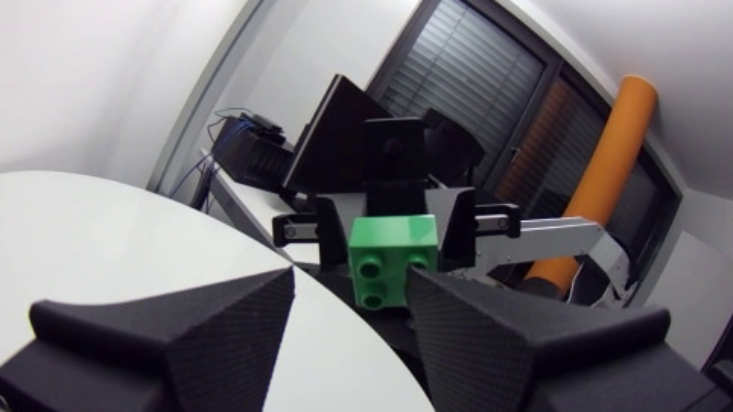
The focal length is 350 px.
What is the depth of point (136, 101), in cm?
84.9
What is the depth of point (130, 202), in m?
0.671
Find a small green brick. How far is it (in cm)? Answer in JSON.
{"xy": [391, 240], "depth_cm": 12.0}
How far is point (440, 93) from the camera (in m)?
2.682
